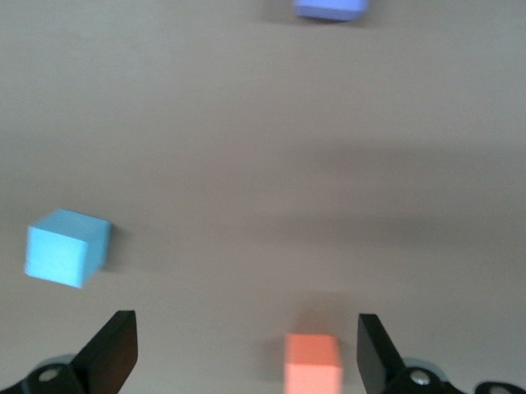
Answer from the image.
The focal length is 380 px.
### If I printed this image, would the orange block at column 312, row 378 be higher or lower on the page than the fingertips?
Lower

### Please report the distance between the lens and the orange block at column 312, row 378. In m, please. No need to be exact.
0.45 m

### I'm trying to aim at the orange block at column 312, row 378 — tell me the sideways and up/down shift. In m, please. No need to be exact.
Right: 0.06 m, then down: 0.21 m

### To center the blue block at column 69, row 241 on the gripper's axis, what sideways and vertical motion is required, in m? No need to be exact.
Left: 0.21 m, then down: 0.03 m

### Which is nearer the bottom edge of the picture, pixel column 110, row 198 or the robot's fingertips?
The robot's fingertips

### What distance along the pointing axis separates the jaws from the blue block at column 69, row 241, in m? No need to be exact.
0.24 m

